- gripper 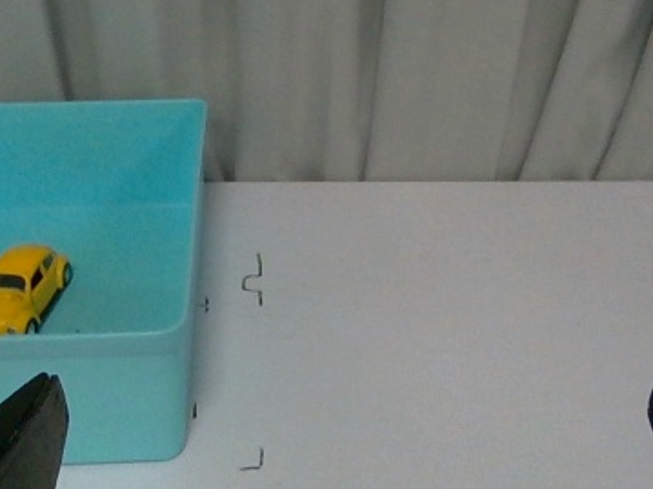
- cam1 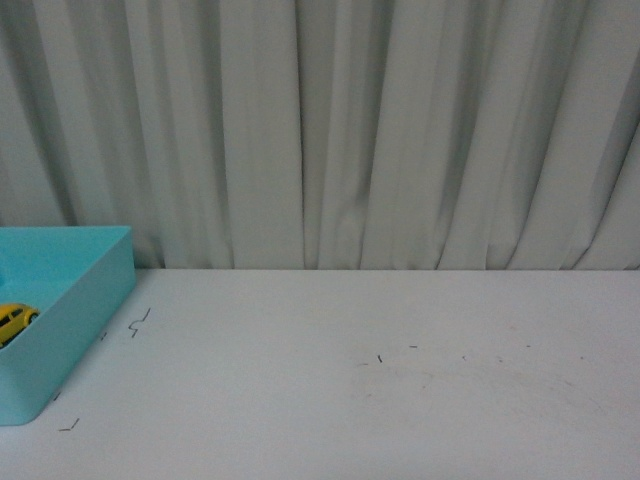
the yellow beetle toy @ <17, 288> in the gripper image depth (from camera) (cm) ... 45.8
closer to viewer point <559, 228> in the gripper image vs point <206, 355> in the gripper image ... point <206, 355> in the gripper image
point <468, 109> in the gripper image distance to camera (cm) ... 62.8
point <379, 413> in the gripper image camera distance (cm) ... 45.4
